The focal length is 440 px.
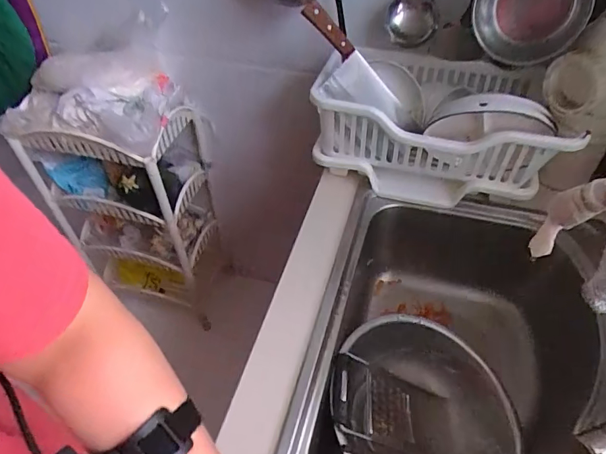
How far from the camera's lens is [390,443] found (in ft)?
2.04

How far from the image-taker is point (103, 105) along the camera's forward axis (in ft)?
3.29

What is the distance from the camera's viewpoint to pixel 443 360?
752 millimetres

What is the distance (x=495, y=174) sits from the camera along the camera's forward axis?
2.502ft

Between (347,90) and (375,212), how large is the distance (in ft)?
0.79

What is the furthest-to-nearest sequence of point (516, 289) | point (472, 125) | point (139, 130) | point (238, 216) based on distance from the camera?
point (238, 216), point (139, 130), point (516, 289), point (472, 125)

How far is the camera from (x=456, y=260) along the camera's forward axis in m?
0.87

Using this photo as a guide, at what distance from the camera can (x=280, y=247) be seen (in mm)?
1505

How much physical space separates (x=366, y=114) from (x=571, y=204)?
15.44 inches

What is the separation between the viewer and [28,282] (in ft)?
0.88

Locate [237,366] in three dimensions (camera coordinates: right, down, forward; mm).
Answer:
(-232, 496, 1547)

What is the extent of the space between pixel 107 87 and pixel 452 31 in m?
0.75

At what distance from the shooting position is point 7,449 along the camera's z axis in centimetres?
36.5

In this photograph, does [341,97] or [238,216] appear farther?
[238,216]

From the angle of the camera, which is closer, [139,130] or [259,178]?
[139,130]

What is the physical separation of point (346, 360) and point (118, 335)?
0.40 meters

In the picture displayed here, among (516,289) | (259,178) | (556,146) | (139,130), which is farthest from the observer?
(259,178)

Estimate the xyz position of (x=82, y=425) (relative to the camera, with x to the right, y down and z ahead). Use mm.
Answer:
(-151, 136, 302)

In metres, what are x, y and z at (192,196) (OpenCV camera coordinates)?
(-0.340, -0.094, 1.348)

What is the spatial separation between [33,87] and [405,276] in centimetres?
100.0

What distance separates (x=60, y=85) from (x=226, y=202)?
577mm

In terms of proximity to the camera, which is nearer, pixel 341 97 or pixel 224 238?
pixel 341 97

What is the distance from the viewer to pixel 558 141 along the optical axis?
65.1cm
